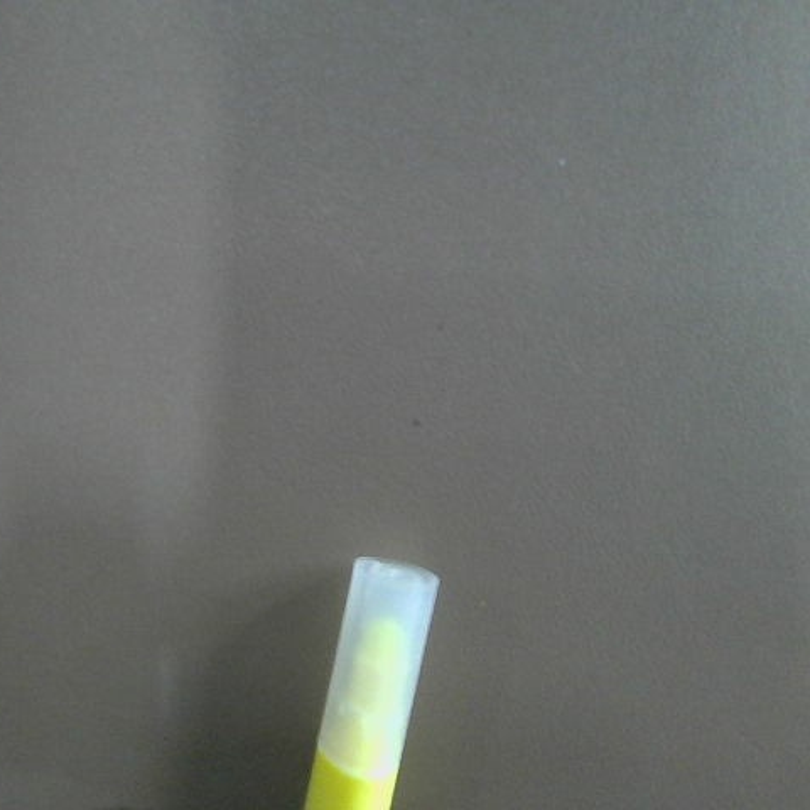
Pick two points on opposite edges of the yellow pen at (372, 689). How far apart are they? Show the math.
Actual size ≈ 1.5 cm
Edges: (331, 681), (412, 698)
Apparent size = √((412 - 331)² + (698 - 681)²) = 83 px
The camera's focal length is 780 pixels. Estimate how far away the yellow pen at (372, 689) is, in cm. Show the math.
Distance = focal length × actual size / apparent size = 780 × 1.5 / 83 = 14.1 cm
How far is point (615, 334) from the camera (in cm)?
15.0
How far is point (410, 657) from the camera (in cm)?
14.4
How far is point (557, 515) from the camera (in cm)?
15.2
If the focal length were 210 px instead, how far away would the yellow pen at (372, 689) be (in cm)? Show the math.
Distance = focal length × actual size / apparent size = 210 × 1.5 / 83 = 3.8 cm
